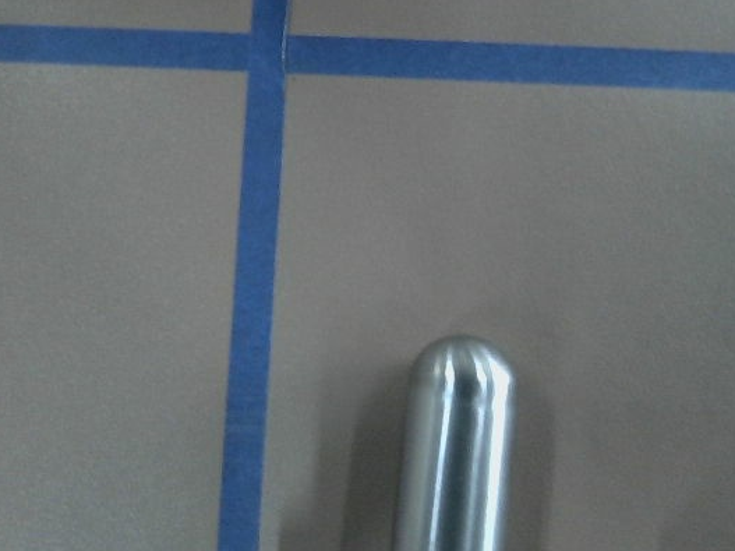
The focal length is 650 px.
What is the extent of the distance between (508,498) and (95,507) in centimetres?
9.9

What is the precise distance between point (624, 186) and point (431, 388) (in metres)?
0.067

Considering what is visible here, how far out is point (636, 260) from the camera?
0.154 meters

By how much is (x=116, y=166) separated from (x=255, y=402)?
68 mm

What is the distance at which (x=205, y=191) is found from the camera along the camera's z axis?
161 millimetres

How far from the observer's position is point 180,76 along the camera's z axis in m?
0.162

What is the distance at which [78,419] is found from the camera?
16.1cm

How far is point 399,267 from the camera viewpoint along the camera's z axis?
0.157 m

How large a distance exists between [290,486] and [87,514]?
0.050 metres

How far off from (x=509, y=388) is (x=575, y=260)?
3.5 cm

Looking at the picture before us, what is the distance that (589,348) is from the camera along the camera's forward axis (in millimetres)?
153

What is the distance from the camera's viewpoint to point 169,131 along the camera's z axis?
0.162 metres

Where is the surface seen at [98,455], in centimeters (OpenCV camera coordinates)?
(-6.5, 4.4, 16.0)

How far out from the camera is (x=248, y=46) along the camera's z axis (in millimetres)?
161

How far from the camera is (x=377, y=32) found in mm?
160

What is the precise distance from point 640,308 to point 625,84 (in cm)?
5.5

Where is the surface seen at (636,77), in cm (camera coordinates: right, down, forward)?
(6.5, -4.8, 15.5)

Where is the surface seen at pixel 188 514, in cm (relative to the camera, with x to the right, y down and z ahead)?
(-4.3, 5.7, 15.8)
